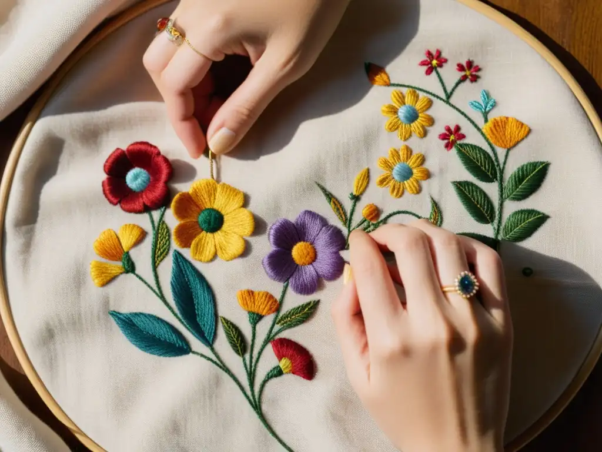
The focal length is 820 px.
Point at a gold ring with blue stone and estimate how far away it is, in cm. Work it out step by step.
Position in the image: (463, 285)
Endpoints: (442, 290), (478, 282)
Apparent span = sqrt((478 - 442)^2 + (290 - 282)^2) = 37 px
Real span ≈ 1.7 cm
Distance = focal length * real span / apparent span = 820 * 1.7 / 37 = 37.7 cm
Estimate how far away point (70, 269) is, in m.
0.448
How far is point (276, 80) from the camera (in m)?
0.435
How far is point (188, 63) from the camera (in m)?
0.432
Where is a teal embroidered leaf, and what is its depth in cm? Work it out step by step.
Position in the image: (193, 299)
Endpoints: (175, 251), (210, 346)
Apparent span = sqrt((210 - 175)^2 + (346 - 251)^2) = 101 px
Real span ≈ 5.5 cm
Distance = focal length * real span / apparent span = 820 * 5.5 / 101 = 44.7 cm
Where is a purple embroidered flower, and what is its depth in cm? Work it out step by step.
Position in the image: (304, 252)
Endpoints: (267, 273), (341, 232)
Apparent span = sqrt((341 - 267)^2 + (273 - 232)^2) = 85 px
Real span ≈ 4.6 cm
Distance = focal length * real span / apparent span = 820 * 4.6 / 85 = 44.4 cm
